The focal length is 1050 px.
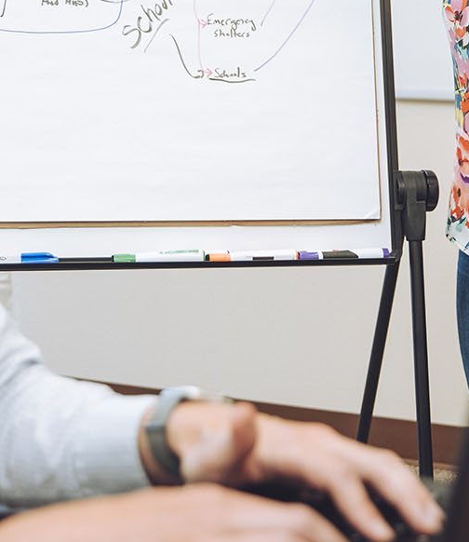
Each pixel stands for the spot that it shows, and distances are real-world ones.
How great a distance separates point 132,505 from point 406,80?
2.03m

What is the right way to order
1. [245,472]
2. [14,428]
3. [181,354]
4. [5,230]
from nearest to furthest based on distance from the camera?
[245,472], [14,428], [5,230], [181,354]

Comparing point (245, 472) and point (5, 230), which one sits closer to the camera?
point (245, 472)

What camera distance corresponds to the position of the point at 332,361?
8.88 ft

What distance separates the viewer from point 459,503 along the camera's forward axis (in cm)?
41

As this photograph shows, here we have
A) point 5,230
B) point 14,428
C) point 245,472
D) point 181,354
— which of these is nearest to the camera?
point 245,472

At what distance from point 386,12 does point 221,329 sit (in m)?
1.36

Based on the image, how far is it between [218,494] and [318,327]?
215 centimetres

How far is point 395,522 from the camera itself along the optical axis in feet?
2.15

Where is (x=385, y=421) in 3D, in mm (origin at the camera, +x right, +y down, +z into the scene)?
(385, 380, 2699)

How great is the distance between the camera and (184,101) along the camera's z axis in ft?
5.17

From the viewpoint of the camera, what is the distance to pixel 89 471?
79 centimetres

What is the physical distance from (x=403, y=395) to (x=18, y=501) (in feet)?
6.29

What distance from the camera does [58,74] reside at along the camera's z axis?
61.3 inches

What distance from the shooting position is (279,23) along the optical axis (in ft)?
5.20

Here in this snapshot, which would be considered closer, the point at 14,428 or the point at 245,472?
the point at 245,472

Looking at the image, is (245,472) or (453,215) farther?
(453,215)

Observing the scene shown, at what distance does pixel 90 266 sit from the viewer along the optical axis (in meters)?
1.55

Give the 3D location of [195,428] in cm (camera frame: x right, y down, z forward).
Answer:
(-3, 11, 75)

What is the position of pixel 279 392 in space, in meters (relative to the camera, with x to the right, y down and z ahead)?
(0.12, 0.31, 2.78)

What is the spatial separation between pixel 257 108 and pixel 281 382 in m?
1.31

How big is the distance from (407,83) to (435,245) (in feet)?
1.29

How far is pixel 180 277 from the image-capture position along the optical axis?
9.15ft
